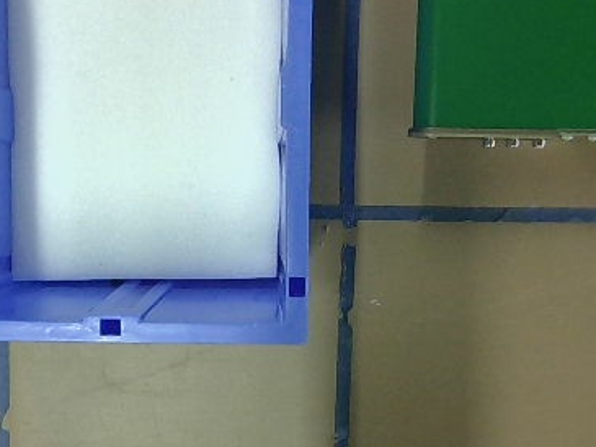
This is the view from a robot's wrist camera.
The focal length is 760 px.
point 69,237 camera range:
479 mm
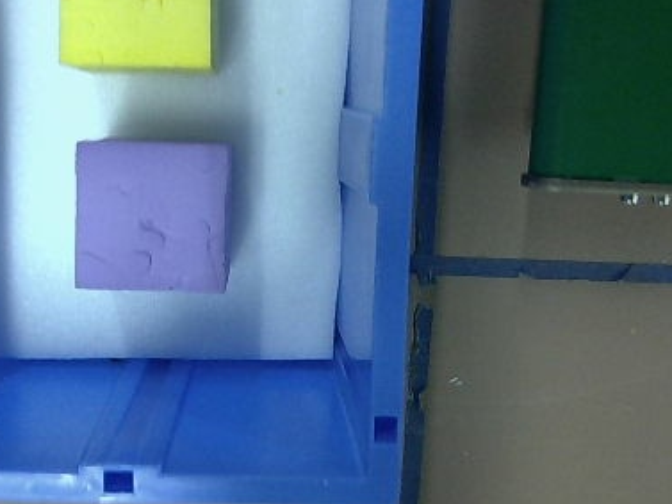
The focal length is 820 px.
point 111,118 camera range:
373 mm
